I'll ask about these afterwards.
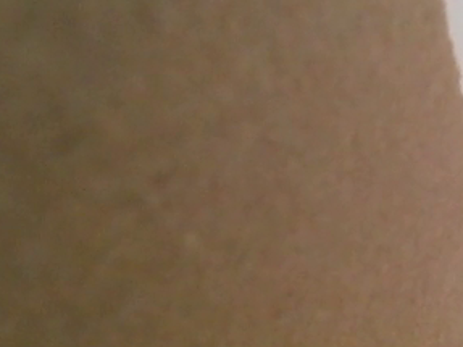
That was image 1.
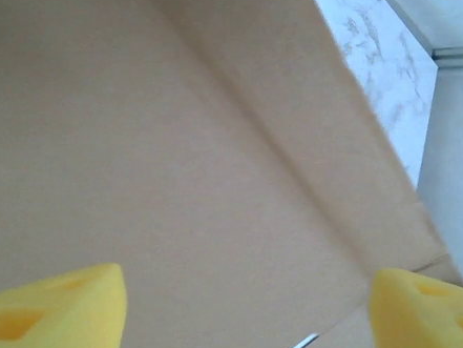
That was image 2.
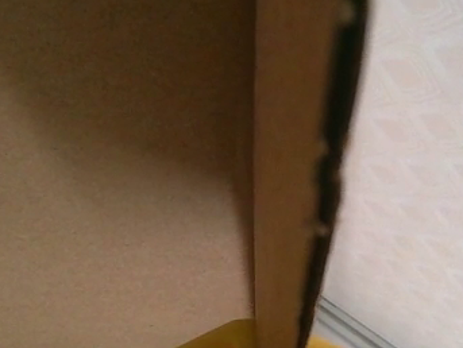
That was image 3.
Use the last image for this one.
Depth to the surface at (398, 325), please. 0.706 metres.
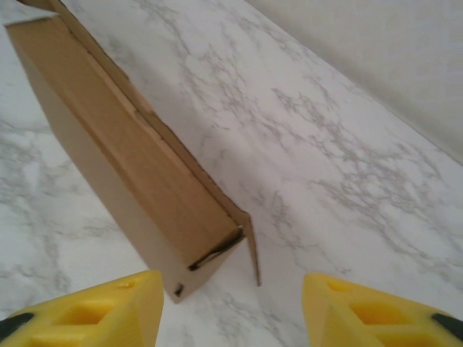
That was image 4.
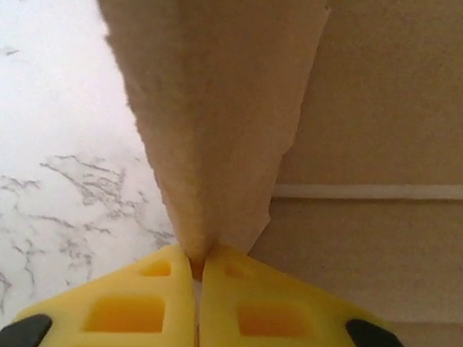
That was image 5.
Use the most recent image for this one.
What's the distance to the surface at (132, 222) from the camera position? 0.179 metres.
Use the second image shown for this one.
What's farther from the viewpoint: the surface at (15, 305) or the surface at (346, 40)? The surface at (346, 40).
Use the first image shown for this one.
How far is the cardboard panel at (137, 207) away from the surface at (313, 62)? 0.018 metres.
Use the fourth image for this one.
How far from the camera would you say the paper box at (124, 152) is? 0.221 metres.
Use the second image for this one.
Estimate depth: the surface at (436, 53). 0.705 metres.
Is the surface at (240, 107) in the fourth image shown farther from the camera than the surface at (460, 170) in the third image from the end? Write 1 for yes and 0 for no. 1
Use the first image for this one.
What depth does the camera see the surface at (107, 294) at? 0.042 metres.
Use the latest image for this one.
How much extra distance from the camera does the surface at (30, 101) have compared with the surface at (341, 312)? 0.128 metres.
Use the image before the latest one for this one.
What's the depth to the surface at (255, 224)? 0.388 metres.
